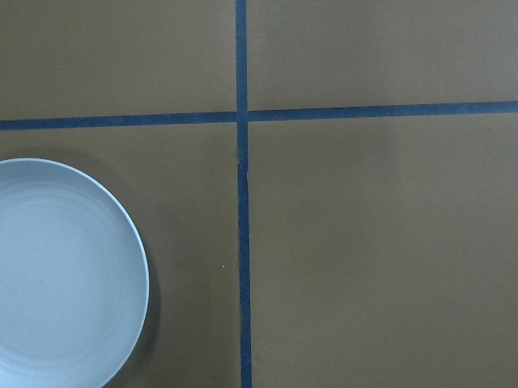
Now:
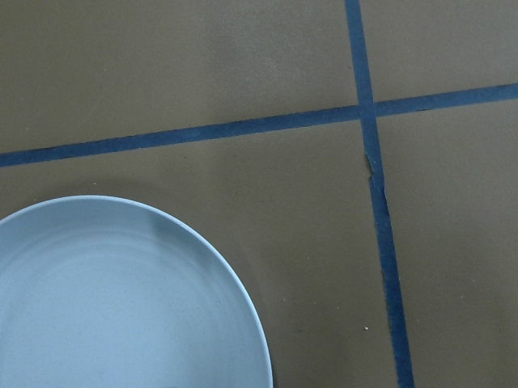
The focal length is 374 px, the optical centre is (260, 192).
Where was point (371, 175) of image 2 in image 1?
[239, 162]
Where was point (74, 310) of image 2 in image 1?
[26, 237]
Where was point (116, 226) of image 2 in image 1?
[57, 181]
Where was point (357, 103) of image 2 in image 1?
[235, 110]
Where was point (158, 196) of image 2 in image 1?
[90, 163]
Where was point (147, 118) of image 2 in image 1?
[86, 105]
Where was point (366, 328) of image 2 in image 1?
[223, 266]
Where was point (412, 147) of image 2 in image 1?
[269, 145]
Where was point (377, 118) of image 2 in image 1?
[248, 122]
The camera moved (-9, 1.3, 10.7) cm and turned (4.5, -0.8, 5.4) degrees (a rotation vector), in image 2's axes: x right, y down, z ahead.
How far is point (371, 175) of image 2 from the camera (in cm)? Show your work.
Same point in image 1: (239, 162)
Lens distortion: small
With the camera's turn undone = (239, 162) rotated by (-4.5, 0.8, -5.4) degrees = (243, 193)
Shift in x = 243 − 371 = -128 px
Pixels from centre = 243 − 260 = -17 px
Depth = (focal length × move right − pixels from centre × move ahead) / shift = (374 × (-9) − (-17) × 10.7) / (-128) = (-3366 − (-181.9)) / (-128) = -3184.1 / (-128) = 24.9 cm
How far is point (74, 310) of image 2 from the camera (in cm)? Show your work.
Same point in image 1: (26, 237)
Lens distortion: small
With the camera's turn undone = (26, 237) rotated by (-4.5, 0.8, -5.4) degrees = (36, 288)
Shift in x = 36 − 74 = -38 px
Pixels from centre = 36 − 260 = -224 px
Depth = (focal length × move right − pixels from centre × move ahead) / shift = (374 × (-9) − (-224) × 10.7) / (-38) = (-3366 − (-2396.8)) / (-38) = -969.2 / (-38) = 25.5 cm
